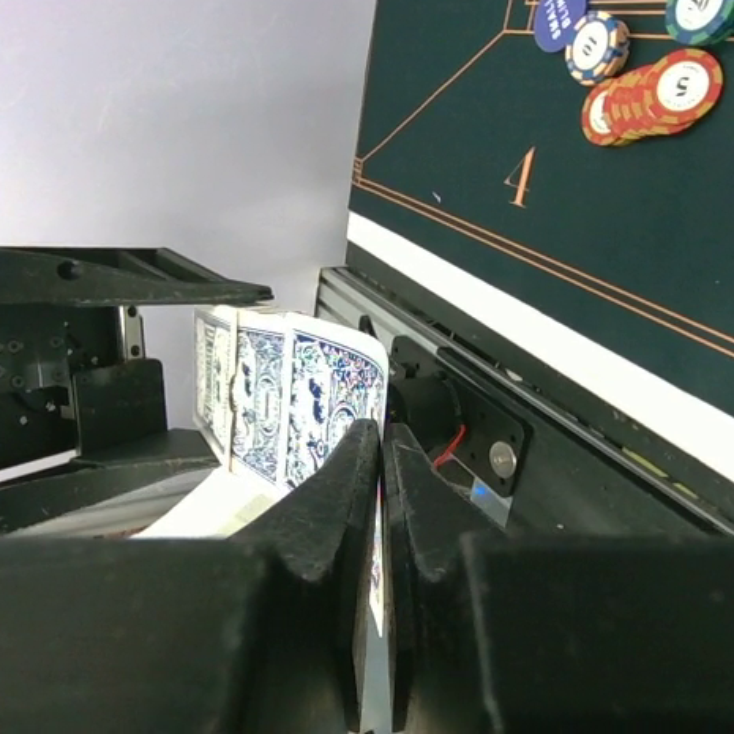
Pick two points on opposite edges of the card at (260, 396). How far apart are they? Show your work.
Physical span ≈ 6.0 cm
Edge pixels: (255, 473), (266, 312)
Apparent span = sqrt((266 - 255)^2 + (473 - 312)^2) = 161 px
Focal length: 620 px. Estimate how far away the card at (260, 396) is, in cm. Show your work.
Distance from the camera = focal length * physical span / apparent span = 620 * 6.0 / 161 = 23.1 cm
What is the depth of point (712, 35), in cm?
32.1
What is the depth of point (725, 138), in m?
0.338
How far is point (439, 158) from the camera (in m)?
0.561
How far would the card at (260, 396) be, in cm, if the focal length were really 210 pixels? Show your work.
Distance from the camera = focal length * physical span / apparent span = 210 * 6.0 / 161 = 7.8 cm
